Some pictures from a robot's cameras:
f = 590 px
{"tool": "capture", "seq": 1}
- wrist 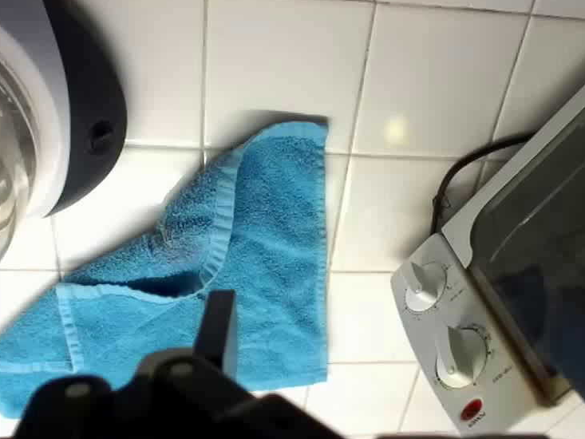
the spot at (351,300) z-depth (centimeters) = 53.0
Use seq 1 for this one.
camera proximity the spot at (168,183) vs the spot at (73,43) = spot at (73,43)
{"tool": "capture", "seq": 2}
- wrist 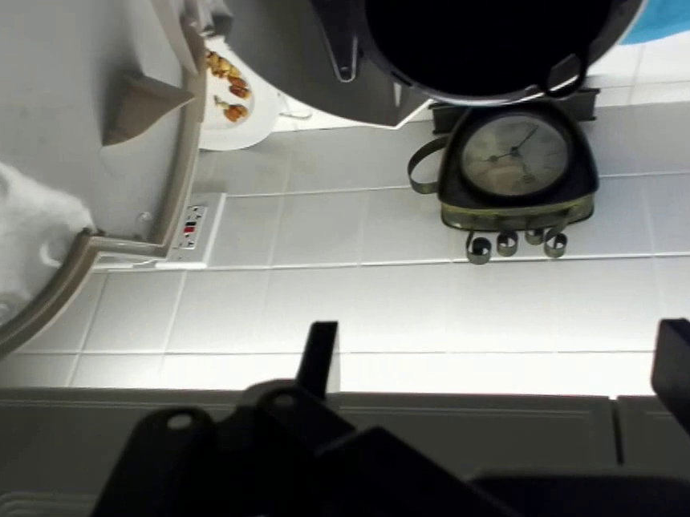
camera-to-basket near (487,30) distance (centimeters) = 32.3
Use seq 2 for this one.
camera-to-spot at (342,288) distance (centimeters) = 70.7
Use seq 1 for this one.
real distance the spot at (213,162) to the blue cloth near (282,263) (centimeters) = 11.0
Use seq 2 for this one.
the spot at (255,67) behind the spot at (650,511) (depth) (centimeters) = 28.0
